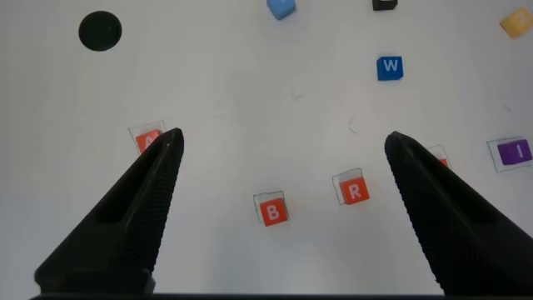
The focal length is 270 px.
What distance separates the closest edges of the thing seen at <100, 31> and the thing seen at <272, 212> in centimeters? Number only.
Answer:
29.3
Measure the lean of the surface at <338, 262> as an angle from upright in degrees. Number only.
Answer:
90
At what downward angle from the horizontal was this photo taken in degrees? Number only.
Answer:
84
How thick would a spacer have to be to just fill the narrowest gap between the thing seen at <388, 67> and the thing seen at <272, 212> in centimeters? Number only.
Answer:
21.2
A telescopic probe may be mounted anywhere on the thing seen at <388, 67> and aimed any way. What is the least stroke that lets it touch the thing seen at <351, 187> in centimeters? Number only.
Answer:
12.6
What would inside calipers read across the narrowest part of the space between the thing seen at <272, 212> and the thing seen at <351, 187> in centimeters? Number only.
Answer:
7.4
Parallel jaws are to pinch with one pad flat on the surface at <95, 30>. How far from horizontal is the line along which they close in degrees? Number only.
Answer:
89
